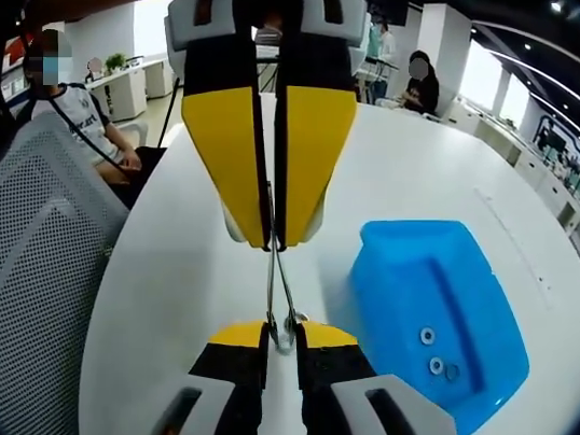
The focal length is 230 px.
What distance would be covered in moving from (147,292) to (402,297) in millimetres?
215

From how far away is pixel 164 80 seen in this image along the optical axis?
2.879 m

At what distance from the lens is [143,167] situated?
65.3 cm

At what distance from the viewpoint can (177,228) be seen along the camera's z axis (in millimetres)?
204

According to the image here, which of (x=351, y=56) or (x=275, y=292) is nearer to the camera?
(x=351, y=56)

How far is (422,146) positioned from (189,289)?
1.738 ft

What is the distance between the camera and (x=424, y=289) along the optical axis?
0.179 metres

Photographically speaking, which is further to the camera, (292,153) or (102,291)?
(102,291)

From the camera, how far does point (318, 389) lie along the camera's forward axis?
5.6 cm

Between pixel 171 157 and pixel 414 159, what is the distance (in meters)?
0.426

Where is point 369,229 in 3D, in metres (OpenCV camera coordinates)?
(0.057, 0.009, 0.156)

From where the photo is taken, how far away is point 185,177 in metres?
0.267

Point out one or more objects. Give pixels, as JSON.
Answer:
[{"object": "thin metal tweezers", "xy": [274, 279]}]

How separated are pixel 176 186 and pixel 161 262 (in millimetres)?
112

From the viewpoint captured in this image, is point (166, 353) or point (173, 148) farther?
point (173, 148)

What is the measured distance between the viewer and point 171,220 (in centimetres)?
21.2

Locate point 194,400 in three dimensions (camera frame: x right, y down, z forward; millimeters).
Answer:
(-29, 55, 48)

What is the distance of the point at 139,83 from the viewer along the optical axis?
7.463 feet
